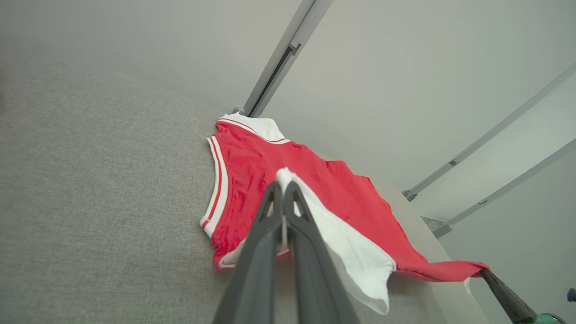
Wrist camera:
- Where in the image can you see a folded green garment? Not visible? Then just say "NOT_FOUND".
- NOT_FOUND
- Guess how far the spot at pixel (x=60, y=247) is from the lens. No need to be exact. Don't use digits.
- Six inches
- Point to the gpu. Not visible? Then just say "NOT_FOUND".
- NOT_FOUND
